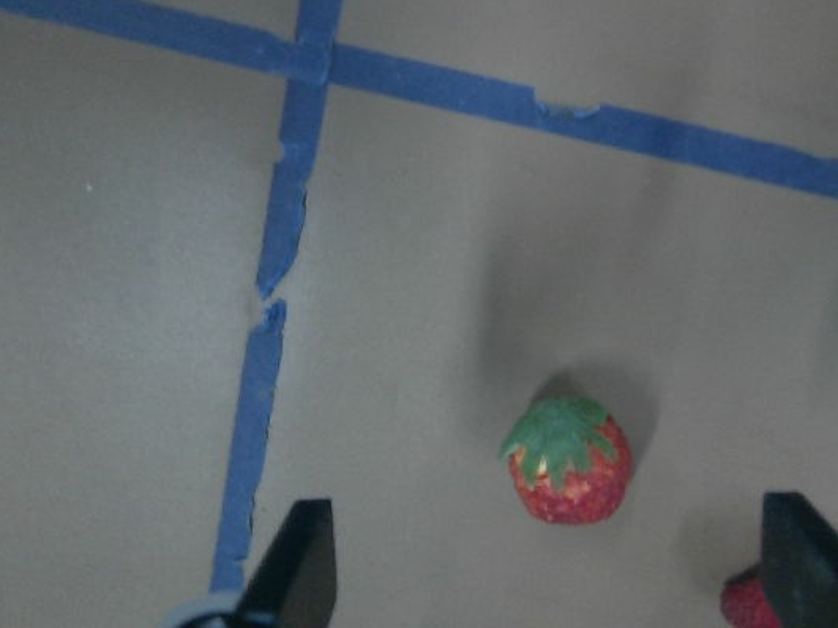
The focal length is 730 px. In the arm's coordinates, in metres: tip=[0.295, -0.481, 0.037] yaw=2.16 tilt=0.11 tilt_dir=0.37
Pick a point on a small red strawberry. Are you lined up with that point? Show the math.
Small red strawberry: at (565, 450)
Spot straight below the gripper: (540, 472)
Offset right in the picture ≈ 0.006 m
Offset up in the picture ≈ 0.004 m
Picture right, in the arm's axes = (cos(yaw), sin(yaw)) = (cos(2.16), sin(2.16)) = (-0.556, 0.831)
Picture up, in the arm's axes = (-sin(yaw), cos(yaw)) = (-0.831, -0.556)
Move = offset right · picture right + offset up · picture up = 0.006 · (-0.556, 0.831) + 0.004 · (-0.831, -0.556) = (-0.007, 0.003) m
Goal = tip + move = (0.295, -0.481) + (-0.007, 0.003) = (0.288, -0.478) m
Length of the move = √((-0.007)² + 0.003²) = 0.008 m
Lined up (within 0.02 m)? 0.008 < 0.02, so yes
